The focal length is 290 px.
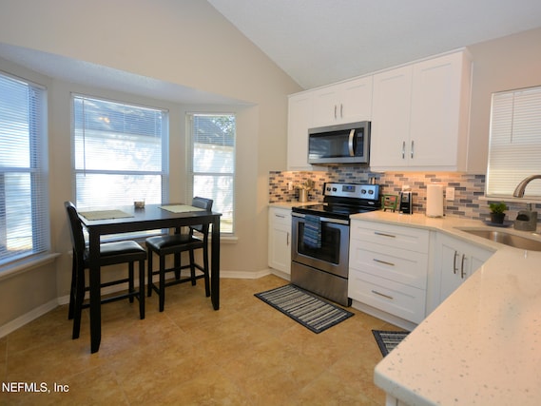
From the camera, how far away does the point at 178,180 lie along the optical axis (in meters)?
3.48

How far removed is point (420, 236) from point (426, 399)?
2.02 m

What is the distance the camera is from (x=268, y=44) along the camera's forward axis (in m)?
3.29

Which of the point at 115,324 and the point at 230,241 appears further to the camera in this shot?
the point at 230,241

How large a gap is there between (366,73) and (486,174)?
1.48 meters

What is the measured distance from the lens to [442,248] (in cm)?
216

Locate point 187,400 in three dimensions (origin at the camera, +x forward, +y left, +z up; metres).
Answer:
(1.65, 0.47, -1.13)

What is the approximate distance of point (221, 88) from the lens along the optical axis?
309 cm

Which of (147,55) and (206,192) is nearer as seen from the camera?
(147,55)

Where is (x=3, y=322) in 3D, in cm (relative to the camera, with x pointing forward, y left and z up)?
(222, 207, -93)

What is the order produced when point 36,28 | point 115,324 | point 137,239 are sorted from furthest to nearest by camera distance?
point 137,239, point 115,324, point 36,28

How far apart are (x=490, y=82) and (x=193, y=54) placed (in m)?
2.65

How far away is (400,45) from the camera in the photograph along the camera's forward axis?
2710 millimetres

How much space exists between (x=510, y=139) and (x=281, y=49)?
7.84 ft

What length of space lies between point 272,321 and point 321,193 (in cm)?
186

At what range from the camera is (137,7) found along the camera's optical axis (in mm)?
2452

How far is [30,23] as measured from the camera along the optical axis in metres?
2.00

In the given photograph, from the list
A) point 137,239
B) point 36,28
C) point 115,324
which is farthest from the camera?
point 137,239

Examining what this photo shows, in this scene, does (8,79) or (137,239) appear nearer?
(8,79)

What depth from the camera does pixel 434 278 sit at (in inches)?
87.2

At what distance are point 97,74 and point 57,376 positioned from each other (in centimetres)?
231

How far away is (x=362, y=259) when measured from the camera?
8.75 ft

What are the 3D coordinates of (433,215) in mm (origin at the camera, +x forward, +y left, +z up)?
(2597, -1451, -111)
